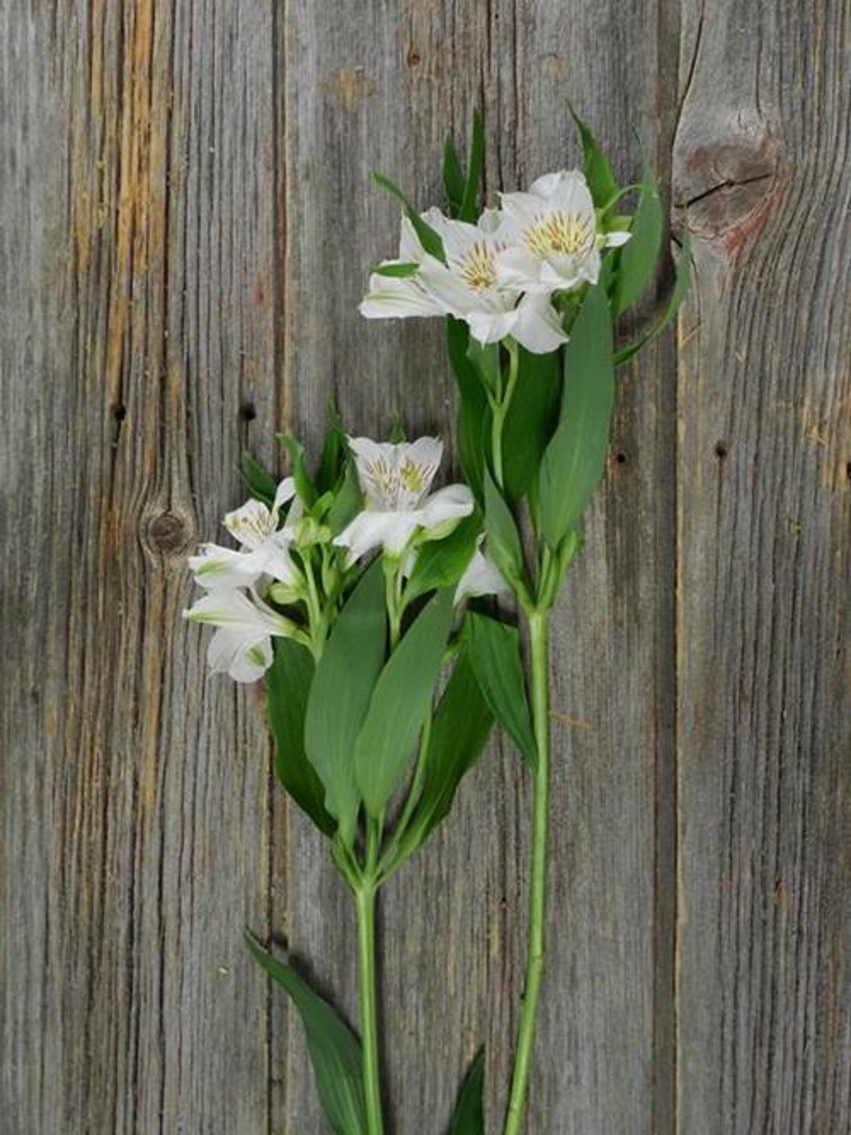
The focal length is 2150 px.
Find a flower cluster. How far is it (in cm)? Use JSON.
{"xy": [324, 557], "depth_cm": 72.5}
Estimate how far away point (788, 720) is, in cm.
74.1
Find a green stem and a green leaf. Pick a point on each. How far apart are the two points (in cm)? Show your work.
Green stem: pixel (502, 409), depth ≈ 71.4 cm
Green leaf: pixel (346, 696), depth ≈ 72.0 cm
Offset in the image plane ≈ 10.9 cm
Depth offset = 72.0 - 71.4 = 0.6 cm
Total distance = √(offset in the image plane² + depth offset²) = √(10.9² + 0.6²) = 10.9 cm
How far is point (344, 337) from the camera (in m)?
0.76
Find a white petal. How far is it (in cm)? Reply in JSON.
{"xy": [235, 613], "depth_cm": 72.1}
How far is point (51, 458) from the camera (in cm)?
76.5
